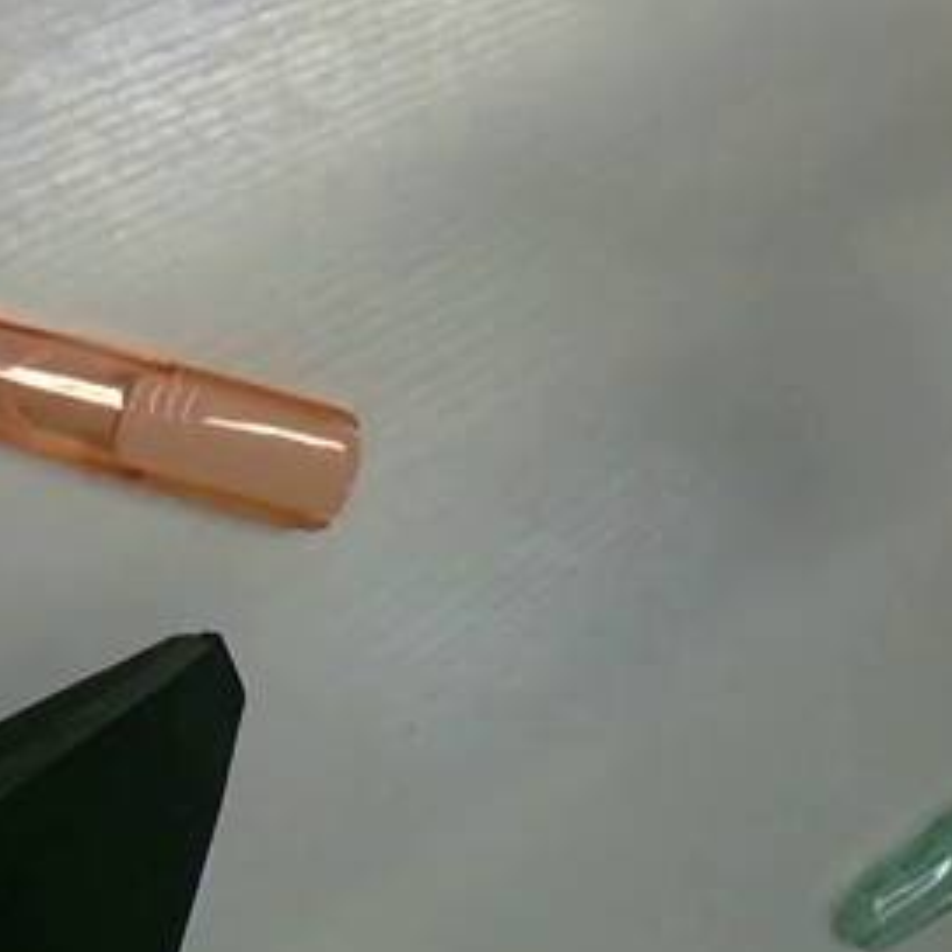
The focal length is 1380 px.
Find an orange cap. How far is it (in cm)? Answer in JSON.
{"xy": [222, 442], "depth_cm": 27.2}
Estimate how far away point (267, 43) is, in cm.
27.5
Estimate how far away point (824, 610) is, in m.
0.381
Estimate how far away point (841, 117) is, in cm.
35.8
